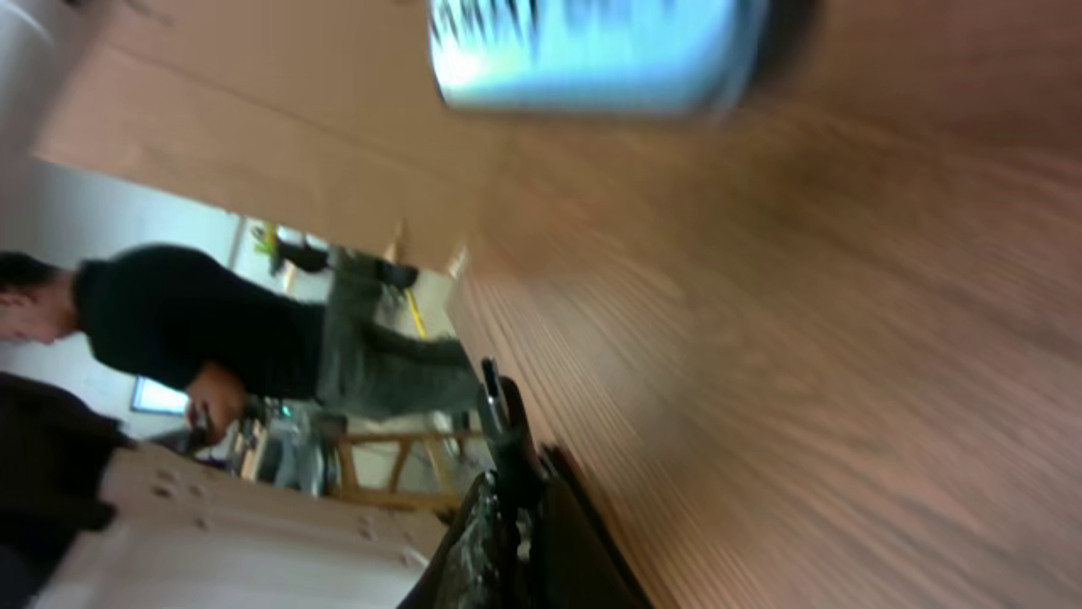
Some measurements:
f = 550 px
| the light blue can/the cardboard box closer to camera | the light blue can |
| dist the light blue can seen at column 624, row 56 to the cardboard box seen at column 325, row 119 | 0.729 m |
